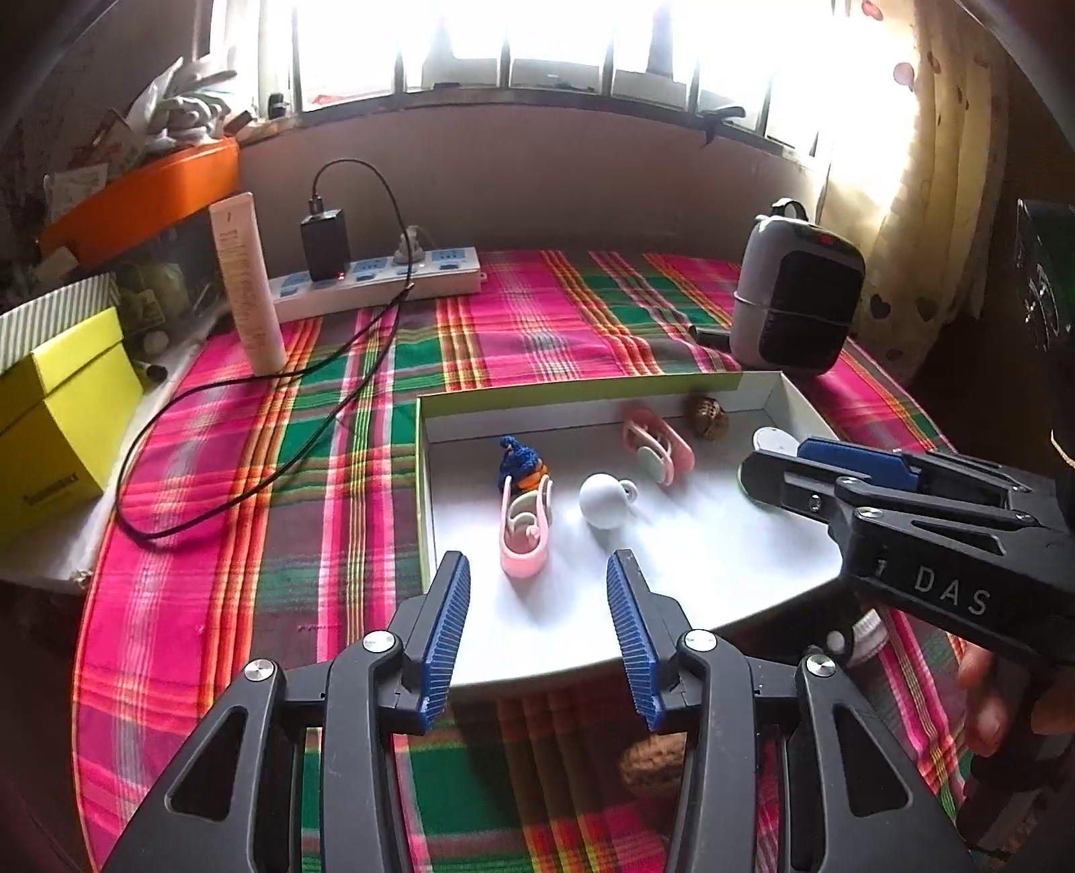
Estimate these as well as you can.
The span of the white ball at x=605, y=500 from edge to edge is 2.5 centimetres.
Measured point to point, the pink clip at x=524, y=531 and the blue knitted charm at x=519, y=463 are 3.6 centimetres apart.
